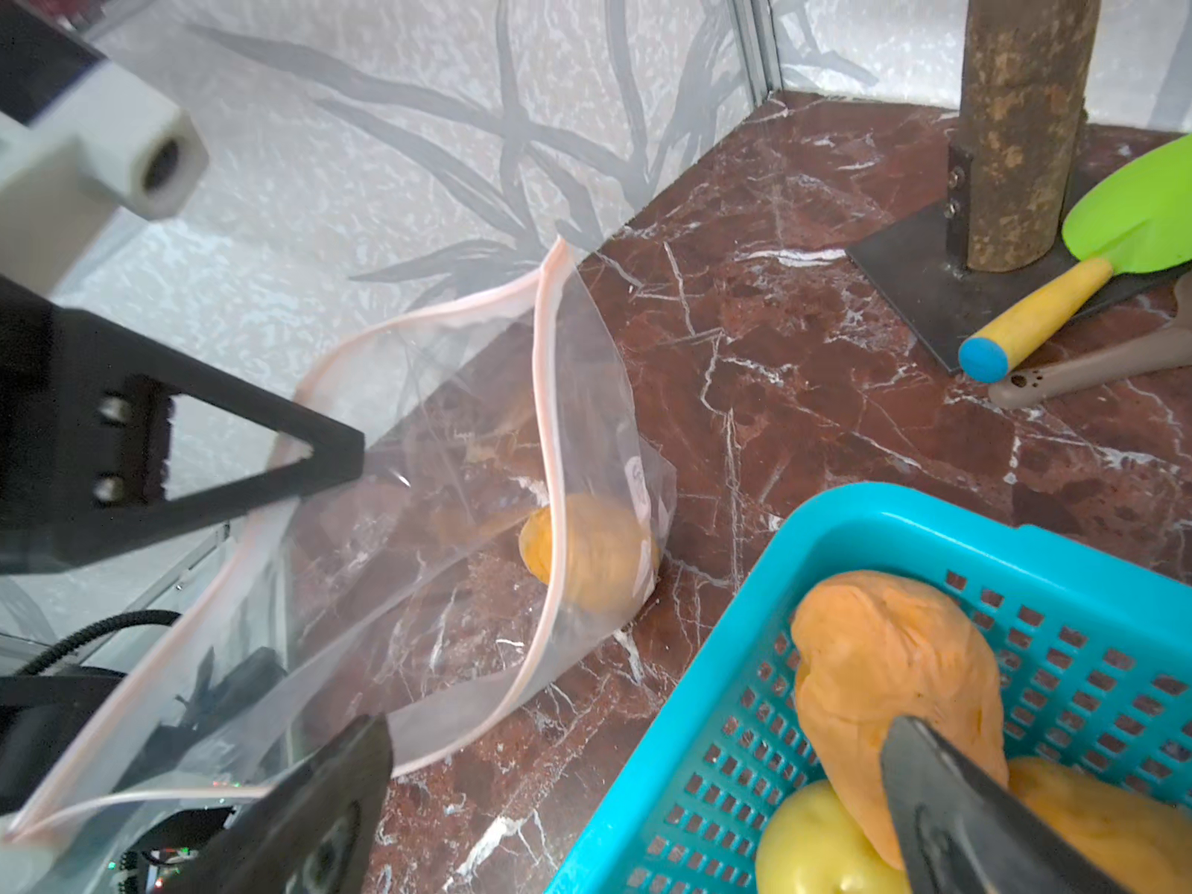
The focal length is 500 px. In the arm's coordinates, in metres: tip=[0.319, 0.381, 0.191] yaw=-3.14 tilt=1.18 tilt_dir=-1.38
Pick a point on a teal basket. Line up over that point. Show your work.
Teal basket: at (1163, 690)
Where the gripper would land: (777, 810)
Error right in the picture ≈ 0.118 m
Error up in the picture ≈ 0.020 m
Picture right, in the arm's axes = (cos(yaw), sin(yaw)) = (cos(-3.14), sin(-3.14)) = (-1.000, -0.002)
Picture up, in the arm's axes = (-sin(yaw), cos(yaw)) = (0.002, -1.000)
Move = error right · picture right + error up · picture up = 0.118 · (-1.000, -0.002) + 0.020 · (0.002, -1.000) = (-0.118, -0.020) m
Target = tip + move = (0.319, 0.381) + (-0.118, -0.020) = (0.201, 0.361) m
Distance to move = √((-0.118)² + (-0.020)²) = 0.120 m
Lined up to begin with (within 0.02 m)? 0.120 ≥ 0.02, so no
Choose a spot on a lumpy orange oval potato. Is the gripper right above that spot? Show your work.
Lumpy orange oval potato: at (895, 653)
Where the gripper would land: (777, 810)
Error right in the picture ≈ 0.052 m
Error up in the picture ≈ 0.030 m
Picture right, in the arm's axes = (cos(yaw), sin(yaw)) = (cos(-3.14), sin(-3.14)) = (-1.000, -0.002)
Picture up, in the arm's axes = (-sin(yaw), cos(yaw)) = (0.002, -1.000)
Move = error right · picture right + error up · picture up = 0.052 · (-1.000, -0.002) + 0.030 · (0.002, -1.000) = (-0.052, -0.030) m
Target = tip + move = (0.319, 0.381) + (-0.052, -0.030) = (0.267, 0.351) m
Distance to move = √((-0.052)² + (-0.030)²) = 0.060 m
Lined up (within 0.02 m)? 0.060 ≥ 0.02, so no
